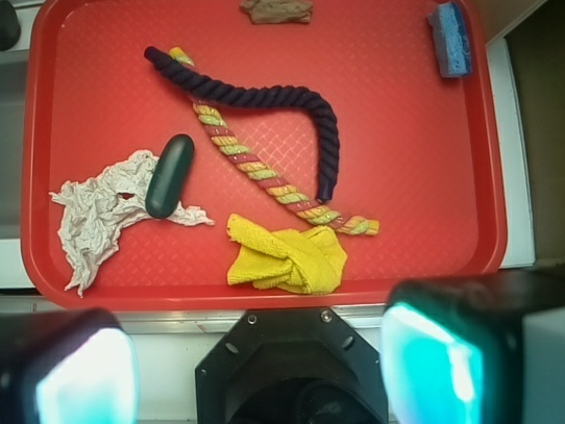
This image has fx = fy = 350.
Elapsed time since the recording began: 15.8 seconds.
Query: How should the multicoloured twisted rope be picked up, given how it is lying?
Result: It should be grasped away from where the dark rope crosses it and lifted slowly, so that the other rope is not dragged along.
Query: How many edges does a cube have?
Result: A cube has twelve edges.
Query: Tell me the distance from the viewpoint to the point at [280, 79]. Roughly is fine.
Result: About 31 cm.
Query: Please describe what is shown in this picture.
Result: A red tray seen from above holds two twisted ropes, a crumpled cloth, crumpled white material, a smooth dark green oblong object, a blue sponge and a small brown crumpled item, with a black gripper at the lower edge.
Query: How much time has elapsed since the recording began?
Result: A total of 15.8 seconds has elapsed since the recording began.
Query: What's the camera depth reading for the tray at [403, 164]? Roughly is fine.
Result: About 31 cm.
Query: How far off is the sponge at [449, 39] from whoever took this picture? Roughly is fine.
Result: About 30 cm.
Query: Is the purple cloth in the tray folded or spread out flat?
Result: The cloth is yellow; it is bunched up.
